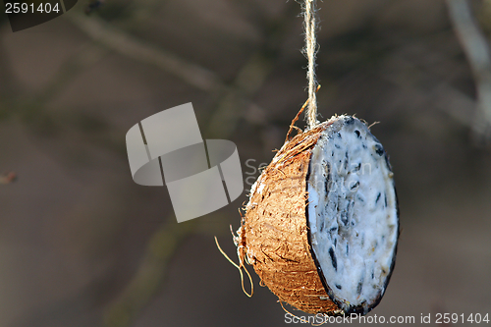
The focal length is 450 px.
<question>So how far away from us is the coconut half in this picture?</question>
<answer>24.3 cm</answer>
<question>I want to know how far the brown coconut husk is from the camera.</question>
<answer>23.7 cm</answer>
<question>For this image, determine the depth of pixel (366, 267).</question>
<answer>27.4 cm</answer>
